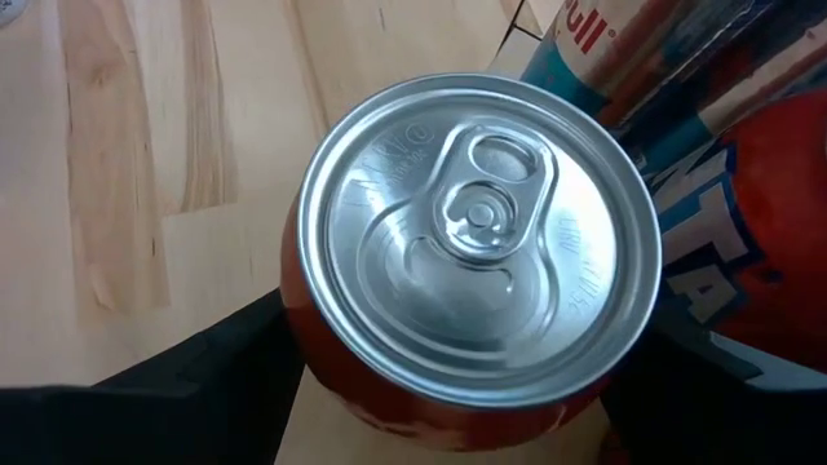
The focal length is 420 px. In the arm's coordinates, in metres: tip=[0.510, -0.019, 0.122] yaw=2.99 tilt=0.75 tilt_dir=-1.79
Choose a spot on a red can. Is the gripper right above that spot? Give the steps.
Red can: pixel (472, 252)
Where the gripper would land: (450, 300)
Gap right in the image ≈ -0.003 m
Gap up in the image ≈ 0.000 m
Image right, in the arm's axes = (cos(yaw), sin(yaw)) = (cos(2.99), sin(2.99)) = (-0.989, 0.151)
Image up, in the arm's axes = (-sin(yaw), cos(yaw)) = (-0.151, -0.989)
Move = gap right * image right + gap up * image up = -0.003 * (-0.989, 0.151) + 0.000 * (-0.151, -0.989) = (0.003, 0.000) m
Target = tip + move = (0.510, -0.019) + (0.003, 0.000) = (0.513, -0.019) m
Distance to move = sqrt(0.003^2 + 0.000^2) = 0.003 m
Lined up (within 0.02 m)? 0.003 < 0.02, so yes
